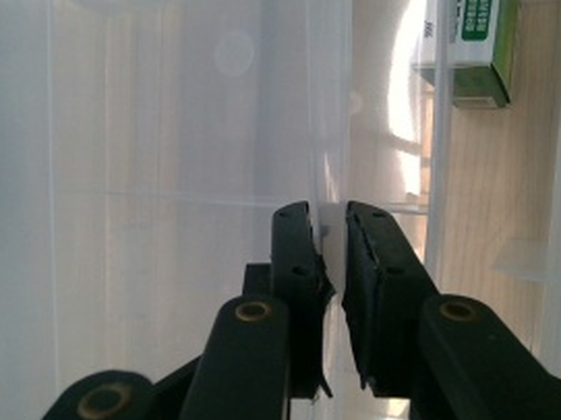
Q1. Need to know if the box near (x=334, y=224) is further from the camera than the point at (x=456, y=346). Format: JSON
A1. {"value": true}

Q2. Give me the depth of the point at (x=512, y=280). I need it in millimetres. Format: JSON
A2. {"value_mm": 236}

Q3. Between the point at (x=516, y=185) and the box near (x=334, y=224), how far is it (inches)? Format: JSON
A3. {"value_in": 6.5}

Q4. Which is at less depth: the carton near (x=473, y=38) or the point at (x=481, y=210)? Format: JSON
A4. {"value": "carton near (x=473, y=38)"}

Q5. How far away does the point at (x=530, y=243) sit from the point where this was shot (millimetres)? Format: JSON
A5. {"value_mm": 231}

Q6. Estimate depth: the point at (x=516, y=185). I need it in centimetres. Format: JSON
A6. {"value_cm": 23.3}

